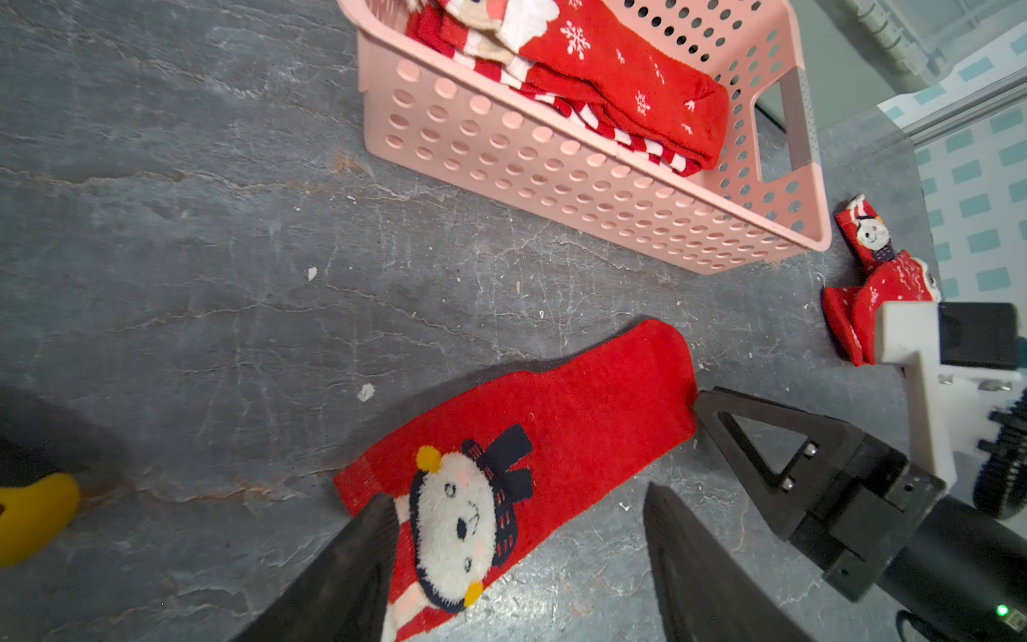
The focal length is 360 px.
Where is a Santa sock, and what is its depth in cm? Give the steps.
Position in the image: (490, 471)
Endpoints: (475, 388), (560, 525)
Size in the image = √((560 − 475)² + (525 − 388)²) = 161 px
True size ≈ 8.4 cm
Depth = focal length × true size ÷ size in the image = 360 × 8.4 ÷ 161 = 18.8 cm
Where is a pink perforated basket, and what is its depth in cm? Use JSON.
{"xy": [447, 123], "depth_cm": 16.3}
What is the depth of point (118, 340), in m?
0.138
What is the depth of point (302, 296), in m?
0.168
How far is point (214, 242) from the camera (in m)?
0.158
